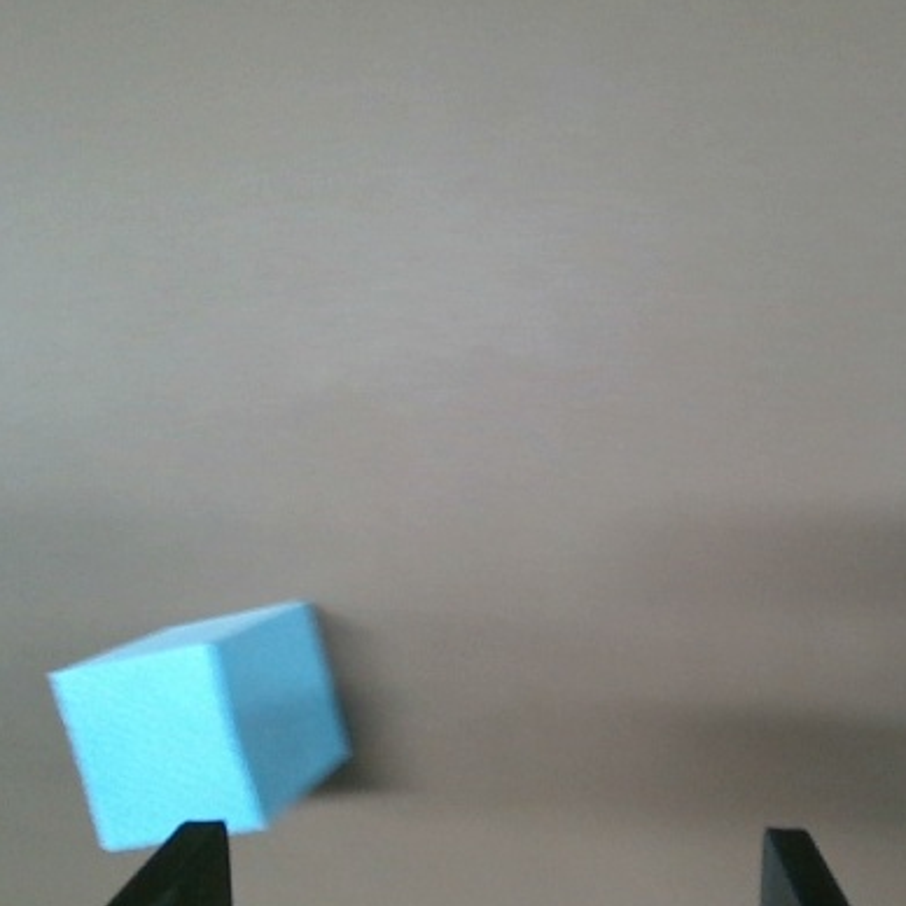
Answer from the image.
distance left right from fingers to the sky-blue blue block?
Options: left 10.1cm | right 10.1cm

left 10.1cm

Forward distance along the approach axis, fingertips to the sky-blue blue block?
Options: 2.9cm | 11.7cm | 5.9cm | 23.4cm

11.7cm

